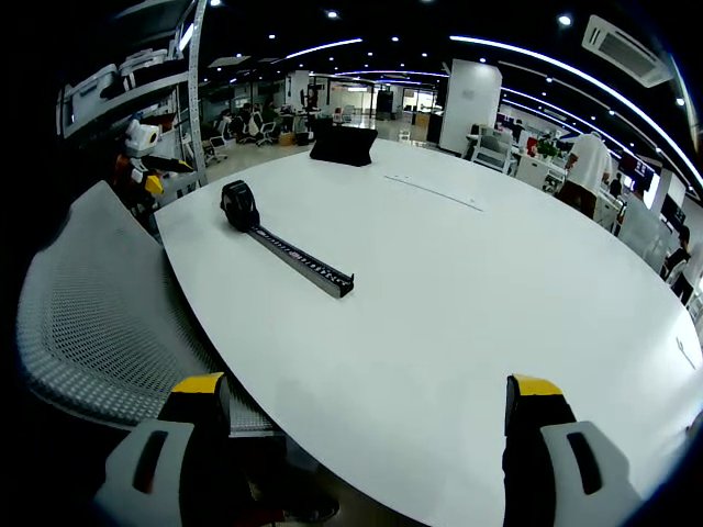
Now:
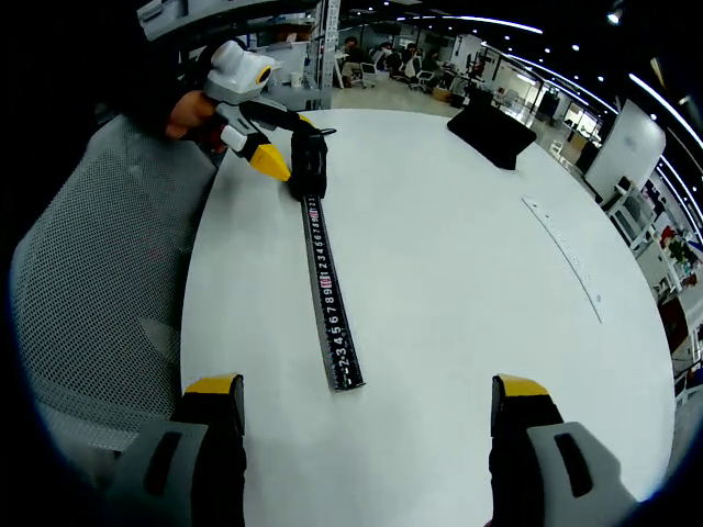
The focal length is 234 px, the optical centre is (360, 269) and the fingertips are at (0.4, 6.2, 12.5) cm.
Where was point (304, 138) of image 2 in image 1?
[229, 189]
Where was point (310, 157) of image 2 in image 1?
[238, 201]
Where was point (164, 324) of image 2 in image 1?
[181, 337]
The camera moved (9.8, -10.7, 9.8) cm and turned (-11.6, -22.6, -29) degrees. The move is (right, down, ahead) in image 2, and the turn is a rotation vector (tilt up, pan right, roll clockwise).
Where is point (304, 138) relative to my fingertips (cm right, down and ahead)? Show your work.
Match in image 1: (229, 189)
Lens distortion: too large to triangulate
Depth ≈ 25.2 cm
Right of the camera ≈ -7.0 cm
Down from the camera ≈ -16.3 cm
Offset = (right, down, depth) - fingertips = (-7.0, -16.3, 25.2) - (0.4, 6.2, 12.5) = (-7.4, -22.5, 12.7) cm
Is that point where the fingertips would close? no
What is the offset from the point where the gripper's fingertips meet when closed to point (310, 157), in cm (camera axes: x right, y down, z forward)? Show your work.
Match in image 1: (238, 201)
Lens distortion: too large to triangulate
Depth ≈ 25.9 cm
Right of the camera ≈ -6.2 cm
Down from the camera ≈ -13.8 cm
Offset = (right, down, depth) - fingertips = (-6.2, -13.8, 25.9) - (0.4, 6.2, 12.5) = (-6.6, -20.0, 13.4) cm
Is that point where the fingertips would close? no
